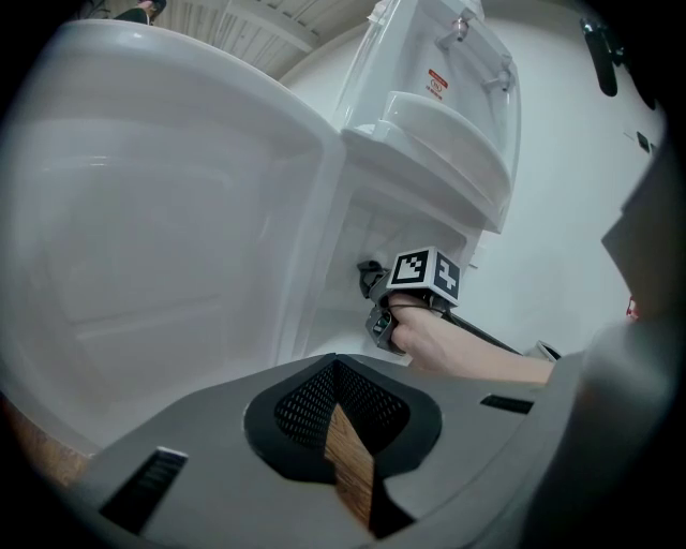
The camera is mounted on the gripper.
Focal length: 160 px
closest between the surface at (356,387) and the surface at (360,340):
surface at (356,387)
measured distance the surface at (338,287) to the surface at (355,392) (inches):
11
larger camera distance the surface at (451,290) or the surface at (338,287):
surface at (338,287)
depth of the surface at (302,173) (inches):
5
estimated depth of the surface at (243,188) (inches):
4
